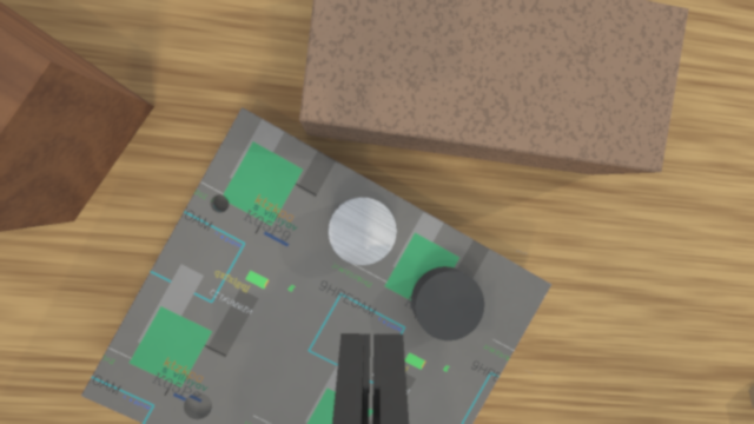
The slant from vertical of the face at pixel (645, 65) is 90°.
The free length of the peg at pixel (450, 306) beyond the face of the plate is 1.0 cm.
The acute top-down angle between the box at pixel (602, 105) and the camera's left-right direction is 7°.
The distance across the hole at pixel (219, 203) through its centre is 0.7 cm.
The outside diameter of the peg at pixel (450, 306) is 2.9 cm.
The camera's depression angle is 83°.
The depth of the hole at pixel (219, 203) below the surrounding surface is 0.6 cm.
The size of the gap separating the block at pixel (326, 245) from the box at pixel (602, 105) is 0.5 cm.
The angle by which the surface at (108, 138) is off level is 90°.
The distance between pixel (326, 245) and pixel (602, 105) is 12.2 cm.
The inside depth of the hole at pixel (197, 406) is 0.4 cm.
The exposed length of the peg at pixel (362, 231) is 1.1 cm.
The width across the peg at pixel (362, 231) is 2.6 cm.
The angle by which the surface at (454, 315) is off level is 0°.
